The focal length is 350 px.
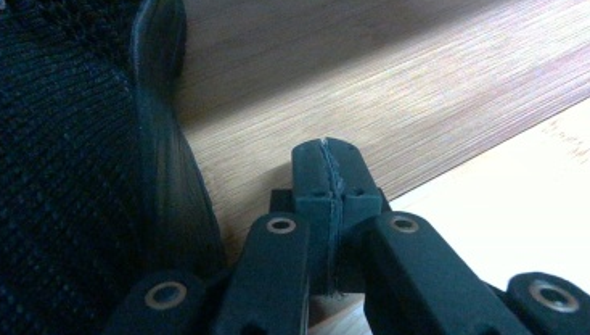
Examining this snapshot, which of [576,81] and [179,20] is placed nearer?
[576,81]

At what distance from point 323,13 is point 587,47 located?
0.11m

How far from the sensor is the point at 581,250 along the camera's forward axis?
0.10 meters

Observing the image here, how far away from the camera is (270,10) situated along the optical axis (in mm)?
167

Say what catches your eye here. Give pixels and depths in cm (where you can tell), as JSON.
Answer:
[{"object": "black knit shoe", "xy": [45, 166]}, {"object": "shelf board", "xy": [397, 70], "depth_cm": 14.1}]

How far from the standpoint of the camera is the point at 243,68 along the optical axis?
0.15 meters

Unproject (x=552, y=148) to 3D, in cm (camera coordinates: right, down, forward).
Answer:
(8.7, -0.6, 11.9)

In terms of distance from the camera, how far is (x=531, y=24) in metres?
0.15

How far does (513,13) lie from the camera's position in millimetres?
154

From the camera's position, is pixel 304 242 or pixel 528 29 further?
pixel 528 29

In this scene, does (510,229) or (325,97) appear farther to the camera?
(325,97)

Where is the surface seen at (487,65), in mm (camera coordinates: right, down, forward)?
(77, -41, 139)

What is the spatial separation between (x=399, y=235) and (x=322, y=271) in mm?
22

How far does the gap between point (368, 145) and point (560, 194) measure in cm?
6.2

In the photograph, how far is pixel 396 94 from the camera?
0.14 meters

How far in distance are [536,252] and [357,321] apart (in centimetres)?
5.7

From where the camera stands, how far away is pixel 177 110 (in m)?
0.14

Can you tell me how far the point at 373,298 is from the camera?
7.0 centimetres
